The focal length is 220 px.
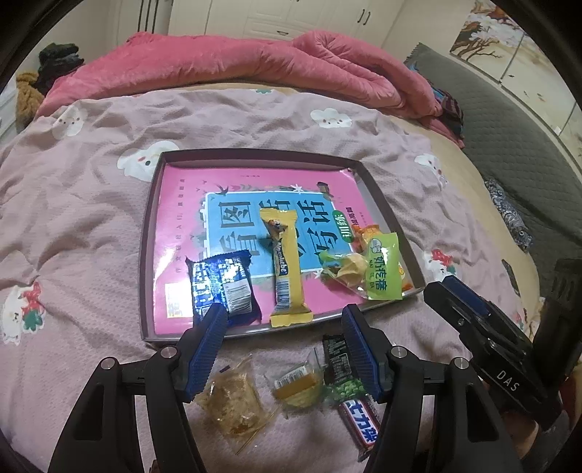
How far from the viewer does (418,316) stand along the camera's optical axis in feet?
0.78

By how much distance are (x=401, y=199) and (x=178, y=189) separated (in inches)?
13.14

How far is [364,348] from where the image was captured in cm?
8.1

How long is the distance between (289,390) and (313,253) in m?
0.15

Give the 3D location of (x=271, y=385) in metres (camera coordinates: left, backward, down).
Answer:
(0.012, -0.169, 0.118)

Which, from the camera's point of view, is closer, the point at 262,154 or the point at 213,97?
the point at 262,154

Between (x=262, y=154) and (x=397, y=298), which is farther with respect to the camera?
(x=262, y=154)

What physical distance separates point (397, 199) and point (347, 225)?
117 mm

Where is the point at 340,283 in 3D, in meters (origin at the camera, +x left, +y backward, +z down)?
(-0.059, -0.239, 0.037)

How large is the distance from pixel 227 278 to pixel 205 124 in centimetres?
26.6

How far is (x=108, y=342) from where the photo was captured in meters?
0.13

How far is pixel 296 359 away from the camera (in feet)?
0.61

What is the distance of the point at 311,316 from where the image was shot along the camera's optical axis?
0.20 metres

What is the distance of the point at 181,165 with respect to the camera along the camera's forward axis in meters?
0.26

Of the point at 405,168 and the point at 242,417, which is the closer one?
the point at 242,417

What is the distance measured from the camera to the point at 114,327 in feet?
0.46

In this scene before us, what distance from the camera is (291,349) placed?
19.0 centimetres

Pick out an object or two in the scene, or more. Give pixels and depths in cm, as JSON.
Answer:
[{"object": "pink sheet", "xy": [254, 120], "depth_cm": 33.4}, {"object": "shallow dark cardboard tray", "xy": [152, 233], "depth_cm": 20.1}, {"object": "dark chocolate bar", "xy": [358, 422], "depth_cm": 15.0}]
